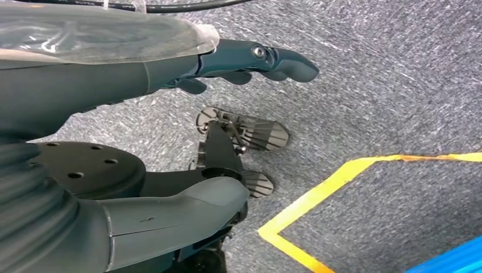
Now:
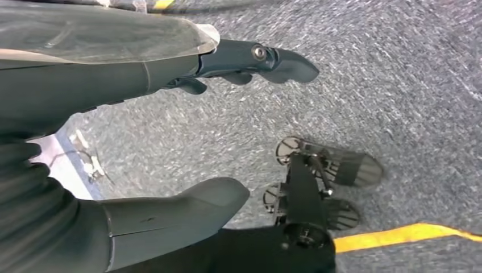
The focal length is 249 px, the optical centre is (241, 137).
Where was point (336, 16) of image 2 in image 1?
out of view
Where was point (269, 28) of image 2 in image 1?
out of view
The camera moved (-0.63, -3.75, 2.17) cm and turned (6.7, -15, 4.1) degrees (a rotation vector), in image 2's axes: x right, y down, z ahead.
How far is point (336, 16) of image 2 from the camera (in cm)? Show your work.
Same point in image 1: out of view, so can't triangulate
Estimated depth ≈ 67.2 cm
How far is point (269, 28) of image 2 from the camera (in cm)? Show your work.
Same point in image 1: out of view, so can't triangulate
Estimated depth ≈ 75.5 cm
